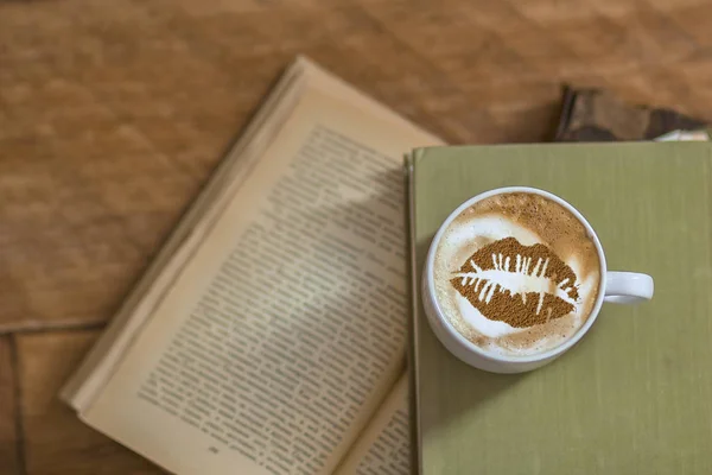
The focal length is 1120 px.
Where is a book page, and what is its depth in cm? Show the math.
Pixel: (207, 216)
Edges: (61, 394), (335, 77)
Apparent span = √((335 - 61)² + (394 - 77)²) = 419 px
Actual span ≈ 22.8 cm
Depth = focal length · actual span / apparent span = 1120 · 22.8 / 419 = 60.9 cm
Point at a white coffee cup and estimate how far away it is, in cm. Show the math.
Pixel: (528, 362)
Edges: (428, 317), (647, 274)
Apparent span = √((647 - 428)² + (317 - 274)²) = 223 px
Actual span ≈ 9.2 cm
Depth = focal length · actual span / apparent span = 1120 · 9.2 / 223 = 46.2 cm
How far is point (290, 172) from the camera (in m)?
0.618
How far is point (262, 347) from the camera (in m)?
0.595
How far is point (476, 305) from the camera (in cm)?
46.5
